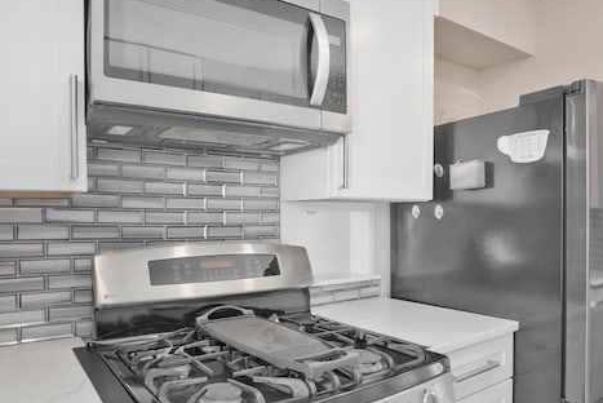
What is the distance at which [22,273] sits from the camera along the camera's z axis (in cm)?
123

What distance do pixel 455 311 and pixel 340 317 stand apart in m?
0.49

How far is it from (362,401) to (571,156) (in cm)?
110

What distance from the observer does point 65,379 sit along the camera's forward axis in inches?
38.3

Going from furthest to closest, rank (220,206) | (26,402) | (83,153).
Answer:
(220,206)
(83,153)
(26,402)

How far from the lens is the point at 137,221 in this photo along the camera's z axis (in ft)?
4.72

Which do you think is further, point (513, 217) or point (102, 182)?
point (513, 217)

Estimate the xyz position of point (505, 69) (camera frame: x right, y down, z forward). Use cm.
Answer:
(124, -81, 286)

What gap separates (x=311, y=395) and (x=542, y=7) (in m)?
2.74

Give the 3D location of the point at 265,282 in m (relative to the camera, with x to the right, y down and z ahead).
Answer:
(-0.13, 0.29, 1.57)

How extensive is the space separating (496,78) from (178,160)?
87.5 inches

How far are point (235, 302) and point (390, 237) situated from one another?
932mm

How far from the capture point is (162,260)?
136cm

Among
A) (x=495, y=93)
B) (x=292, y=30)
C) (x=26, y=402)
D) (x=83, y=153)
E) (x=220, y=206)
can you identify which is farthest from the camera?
(x=495, y=93)

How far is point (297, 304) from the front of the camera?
1.67 m

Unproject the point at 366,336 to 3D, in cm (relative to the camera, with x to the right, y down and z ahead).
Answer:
(20, 42, 136)

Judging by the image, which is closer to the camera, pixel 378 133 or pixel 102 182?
pixel 102 182

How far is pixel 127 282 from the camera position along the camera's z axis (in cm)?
128

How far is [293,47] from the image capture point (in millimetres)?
1373

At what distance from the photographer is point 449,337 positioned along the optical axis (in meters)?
1.43

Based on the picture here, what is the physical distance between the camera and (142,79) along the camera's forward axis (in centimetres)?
109

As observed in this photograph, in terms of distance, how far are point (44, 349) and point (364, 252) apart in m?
1.36

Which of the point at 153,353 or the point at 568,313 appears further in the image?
the point at 568,313
